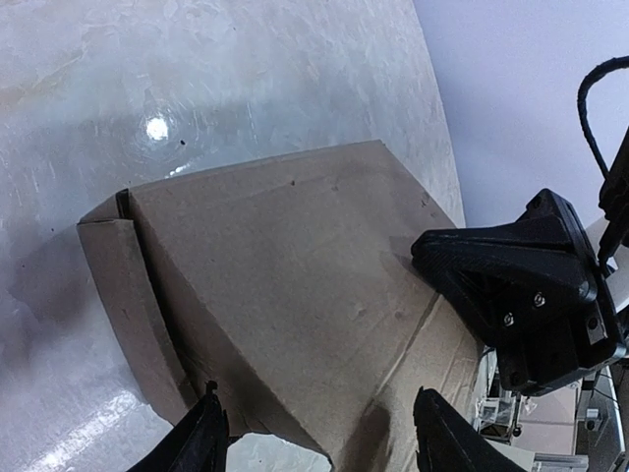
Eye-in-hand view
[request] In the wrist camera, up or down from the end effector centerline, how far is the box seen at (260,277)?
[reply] The box is 3.3 centimetres up.
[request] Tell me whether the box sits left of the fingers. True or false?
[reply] true
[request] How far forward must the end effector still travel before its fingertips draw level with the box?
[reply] 2.1 centimetres forward.
